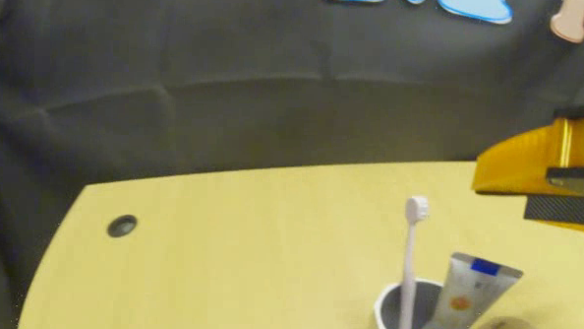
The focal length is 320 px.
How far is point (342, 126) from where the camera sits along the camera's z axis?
2.146ft

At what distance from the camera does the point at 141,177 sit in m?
0.711

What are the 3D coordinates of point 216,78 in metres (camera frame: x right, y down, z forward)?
(-0.159, -0.200, 0.607)

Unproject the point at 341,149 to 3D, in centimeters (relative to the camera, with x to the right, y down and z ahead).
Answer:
(10.8, -3.9, 68.1)

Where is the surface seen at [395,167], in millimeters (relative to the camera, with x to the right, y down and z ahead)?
(231, 6, 670)

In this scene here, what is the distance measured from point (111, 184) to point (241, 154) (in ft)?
1.047

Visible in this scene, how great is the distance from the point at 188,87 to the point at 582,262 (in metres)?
0.876

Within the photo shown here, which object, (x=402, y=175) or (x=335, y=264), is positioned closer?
(x=335, y=264)

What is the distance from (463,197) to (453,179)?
75 millimetres

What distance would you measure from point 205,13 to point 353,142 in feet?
1.468

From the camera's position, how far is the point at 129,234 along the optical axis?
18.84 inches

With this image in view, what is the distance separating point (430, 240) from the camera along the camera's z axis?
0.452 meters

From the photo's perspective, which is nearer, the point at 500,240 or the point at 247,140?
the point at 500,240

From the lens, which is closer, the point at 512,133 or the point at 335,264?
the point at 335,264

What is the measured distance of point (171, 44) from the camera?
0.565 m

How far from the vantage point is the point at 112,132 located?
2.124 feet

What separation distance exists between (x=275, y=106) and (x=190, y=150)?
22.0 cm

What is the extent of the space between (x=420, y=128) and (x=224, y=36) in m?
0.474

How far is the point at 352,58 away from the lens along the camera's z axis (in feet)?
1.912

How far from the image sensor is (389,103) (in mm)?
626

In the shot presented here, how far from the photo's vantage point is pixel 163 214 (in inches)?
20.98
